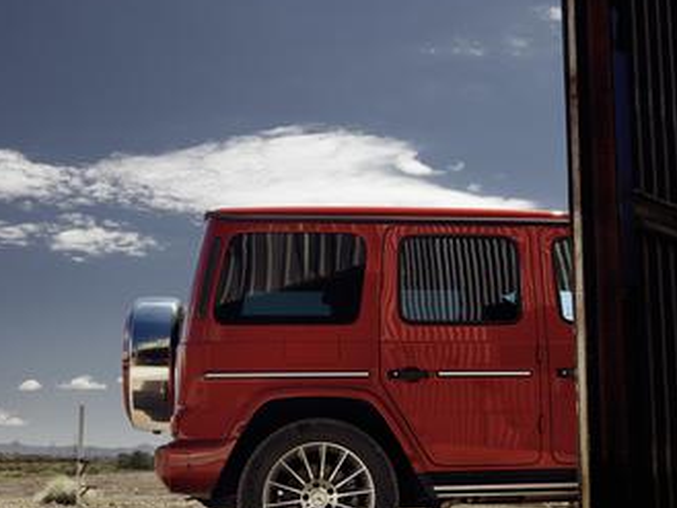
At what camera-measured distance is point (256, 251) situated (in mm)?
6597

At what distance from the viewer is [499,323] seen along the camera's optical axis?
651cm

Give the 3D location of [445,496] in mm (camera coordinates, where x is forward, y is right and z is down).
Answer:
(6379, 681, 1548)

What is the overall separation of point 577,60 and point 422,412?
3.03 m

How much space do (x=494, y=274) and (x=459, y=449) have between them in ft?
3.82

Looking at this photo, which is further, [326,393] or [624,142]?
[326,393]

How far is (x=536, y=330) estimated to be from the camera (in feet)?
21.2

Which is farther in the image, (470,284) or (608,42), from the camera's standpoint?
(470,284)

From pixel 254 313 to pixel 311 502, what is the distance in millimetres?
1245

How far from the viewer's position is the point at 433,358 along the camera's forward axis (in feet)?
21.1

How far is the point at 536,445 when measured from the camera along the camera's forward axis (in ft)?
21.0

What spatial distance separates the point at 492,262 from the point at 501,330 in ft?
1.54

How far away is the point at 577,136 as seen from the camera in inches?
155

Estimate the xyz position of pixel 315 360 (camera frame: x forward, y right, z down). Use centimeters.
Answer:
(644, -14, 68)

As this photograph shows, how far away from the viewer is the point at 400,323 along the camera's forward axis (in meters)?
6.49

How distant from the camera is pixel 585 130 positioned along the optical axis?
12.9 ft

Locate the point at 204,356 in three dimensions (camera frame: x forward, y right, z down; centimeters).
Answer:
(647, -83, 65)

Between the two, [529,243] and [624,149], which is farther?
[529,243]

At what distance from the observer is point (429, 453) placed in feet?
20.9

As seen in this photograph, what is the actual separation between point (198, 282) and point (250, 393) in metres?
0.79

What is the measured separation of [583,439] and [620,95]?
137 cm
